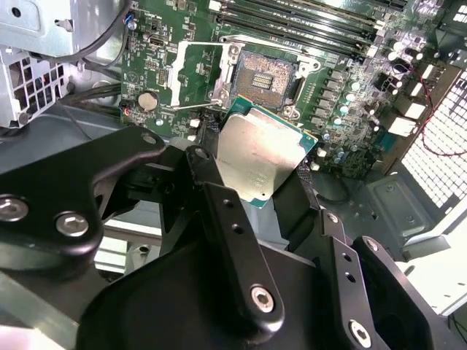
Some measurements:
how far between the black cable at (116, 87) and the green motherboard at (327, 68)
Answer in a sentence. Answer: The actual distance between the black cable at (116, 87) and the green motherboard at (327, 68) is close to 22.7 centimetres.
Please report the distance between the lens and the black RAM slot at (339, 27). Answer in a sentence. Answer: Looking through the camera, the black RAM slot at (339, 27) is about 26.5 centimetres away.
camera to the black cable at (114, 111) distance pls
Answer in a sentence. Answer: The distance from the camera to the black cable at (114, 111) is 33.7 centimetres.
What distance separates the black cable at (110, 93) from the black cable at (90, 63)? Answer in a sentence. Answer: The black cable at (110, 93) and the black cable at (90, 63) are 3.6 centimetres apart.
